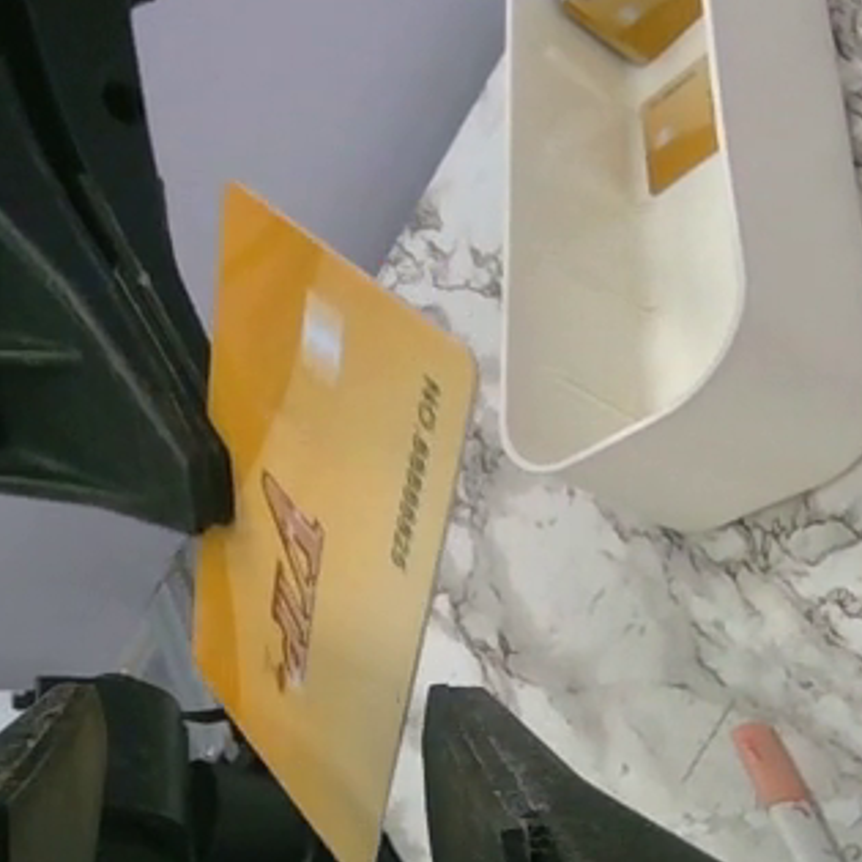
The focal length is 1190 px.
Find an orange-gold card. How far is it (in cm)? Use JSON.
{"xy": [340, 392], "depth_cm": 14.8}
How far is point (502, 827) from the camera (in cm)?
9.6
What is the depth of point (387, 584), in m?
0.147
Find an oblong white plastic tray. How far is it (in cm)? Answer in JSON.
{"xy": [701, 420], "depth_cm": 35.1}
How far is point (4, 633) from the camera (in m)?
0.799
